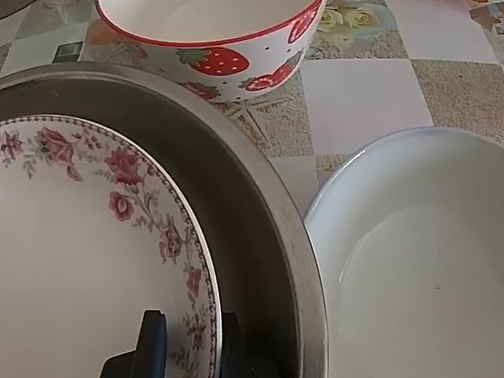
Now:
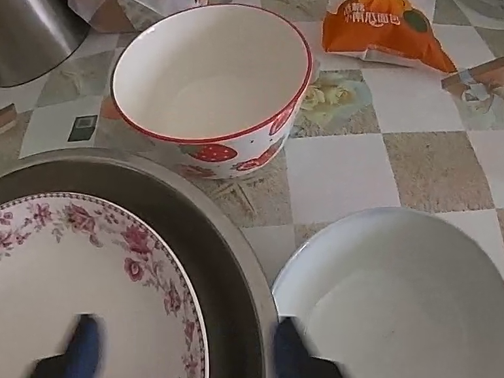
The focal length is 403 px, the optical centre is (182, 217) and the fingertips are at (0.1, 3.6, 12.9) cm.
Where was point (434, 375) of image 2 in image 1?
[494, 331]
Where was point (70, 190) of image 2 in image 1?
[44, 112]
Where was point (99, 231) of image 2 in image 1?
[78, 161]
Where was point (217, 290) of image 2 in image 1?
[229, 229]
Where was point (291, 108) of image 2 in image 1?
[313, 12]
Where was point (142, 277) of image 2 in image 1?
[132, 215]
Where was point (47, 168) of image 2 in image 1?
[18, 90]
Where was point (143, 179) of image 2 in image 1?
[133, 93]
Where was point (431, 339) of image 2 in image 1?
[485, 292]
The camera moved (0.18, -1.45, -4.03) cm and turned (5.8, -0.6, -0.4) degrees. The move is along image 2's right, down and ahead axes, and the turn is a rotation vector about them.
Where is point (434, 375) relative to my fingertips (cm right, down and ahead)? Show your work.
Match in image 1: (494, 331)
Lens distortion: too large to triangulate
Depth by eye ≈ 15.2 cm
Right of the camera ≈ 11.9 cm
Down from the camera ≈ 7.4 cm
From the fingertips = (right, down, depth) - fingertips = (11.9, 7.4, 15.2) - (0.1, 3.6, 12.9) = (11.8, 3.8, 2.3) cm
Between the fingers? no
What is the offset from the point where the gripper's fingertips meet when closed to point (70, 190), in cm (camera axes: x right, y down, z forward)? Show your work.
Match in image 1: (44, 112)
Lens distortion: too large to triangulate
Depth by eye ≈ 20.9 cm
Right of the camera ≈ -6.0 cm
Down from the camera ≈ -1.5 cm
From the fingertips = (right, down, depth) - fingertips = (-6.0, -1.5, 20.9) - (0.1, 3.6, 12.9) = (-6.1, -5.1, 8.0) cm
Between the fingers? no
